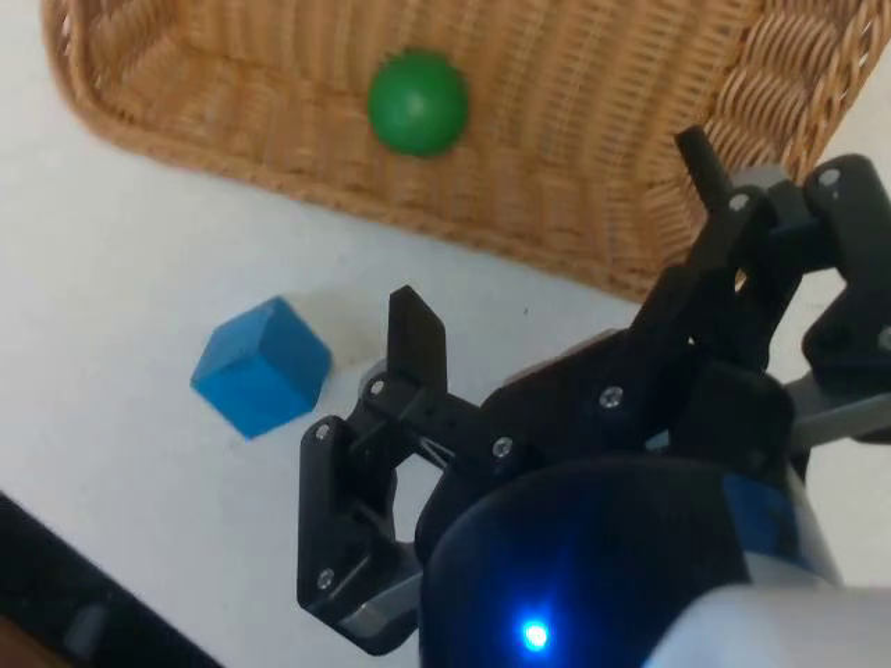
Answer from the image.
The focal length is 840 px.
If I put my fingers on the left side of the green ball at (419,105), from the camera's view, are they between the green ball at (419,105) and the blue cube at (265,365)?
Yes

A person stands across from the camera looking straight at it. To that person, is the green ball at (419,105) on the right or left side of the blue cube at (265,365)?
Left

